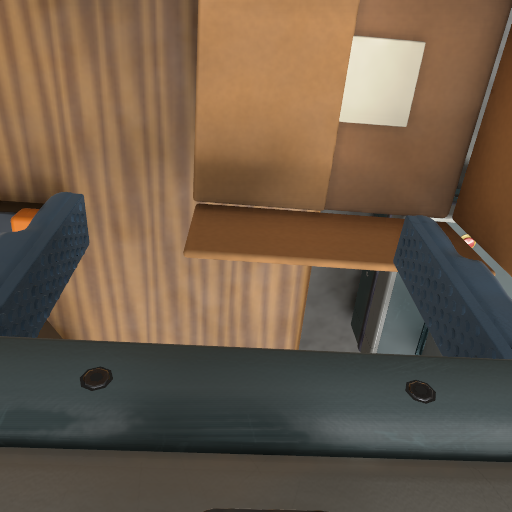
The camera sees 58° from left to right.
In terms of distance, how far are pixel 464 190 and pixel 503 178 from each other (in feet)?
0.174

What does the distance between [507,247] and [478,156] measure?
3.32 inches

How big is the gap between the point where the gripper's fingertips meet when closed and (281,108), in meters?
0.207

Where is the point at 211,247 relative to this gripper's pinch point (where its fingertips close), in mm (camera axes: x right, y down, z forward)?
(-27, 4, 147)

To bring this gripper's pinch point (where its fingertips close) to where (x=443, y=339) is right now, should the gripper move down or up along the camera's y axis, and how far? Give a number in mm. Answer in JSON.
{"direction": "down", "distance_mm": 33}

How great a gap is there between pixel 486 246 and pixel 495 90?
0.378ft

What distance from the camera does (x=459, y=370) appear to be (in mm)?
77

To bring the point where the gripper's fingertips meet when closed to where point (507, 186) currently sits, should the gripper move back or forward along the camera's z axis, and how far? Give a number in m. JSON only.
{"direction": "forward", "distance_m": 0.151}

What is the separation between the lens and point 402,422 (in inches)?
2.64

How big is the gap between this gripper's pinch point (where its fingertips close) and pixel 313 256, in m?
0.155

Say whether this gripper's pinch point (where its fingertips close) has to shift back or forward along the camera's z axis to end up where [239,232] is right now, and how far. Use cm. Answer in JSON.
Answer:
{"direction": "forward", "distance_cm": 17.2}

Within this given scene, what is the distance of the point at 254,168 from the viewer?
364mm

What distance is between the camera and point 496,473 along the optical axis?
2.39 inches

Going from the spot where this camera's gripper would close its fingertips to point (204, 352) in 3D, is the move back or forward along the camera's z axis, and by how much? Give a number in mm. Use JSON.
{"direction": "back", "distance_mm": 88}

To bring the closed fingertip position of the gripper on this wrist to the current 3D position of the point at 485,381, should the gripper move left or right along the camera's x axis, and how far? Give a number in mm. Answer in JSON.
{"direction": "right", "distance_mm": 41}

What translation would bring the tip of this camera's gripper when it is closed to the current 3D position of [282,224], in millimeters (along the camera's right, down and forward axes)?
(24, -15, 193)

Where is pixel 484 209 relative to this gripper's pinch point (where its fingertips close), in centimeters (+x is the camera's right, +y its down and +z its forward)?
(17.4, -2.5, 17.8)

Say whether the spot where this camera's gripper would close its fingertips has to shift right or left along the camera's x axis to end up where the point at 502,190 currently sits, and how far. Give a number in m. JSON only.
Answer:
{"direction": "right", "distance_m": 0.176}

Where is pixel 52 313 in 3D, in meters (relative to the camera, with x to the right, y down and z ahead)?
(-0.297, 0.084, 0.669)

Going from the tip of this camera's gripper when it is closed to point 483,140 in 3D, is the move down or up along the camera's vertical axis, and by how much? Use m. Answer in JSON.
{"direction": "up", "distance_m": 0.078}
